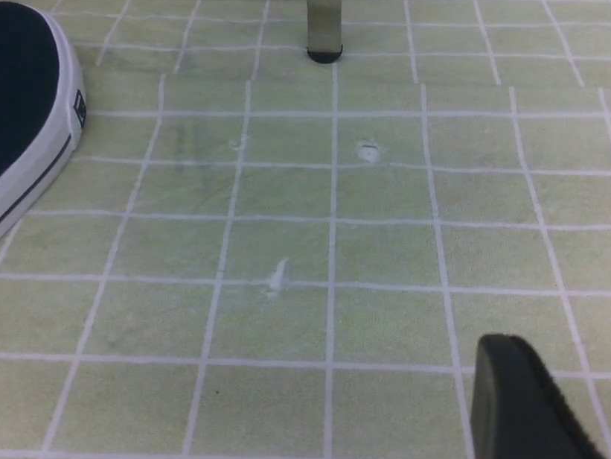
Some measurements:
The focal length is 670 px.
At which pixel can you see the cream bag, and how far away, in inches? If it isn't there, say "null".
null

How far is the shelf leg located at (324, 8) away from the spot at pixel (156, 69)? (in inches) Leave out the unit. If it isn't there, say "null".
4.7

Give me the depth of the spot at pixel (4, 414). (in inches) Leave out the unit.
10.2

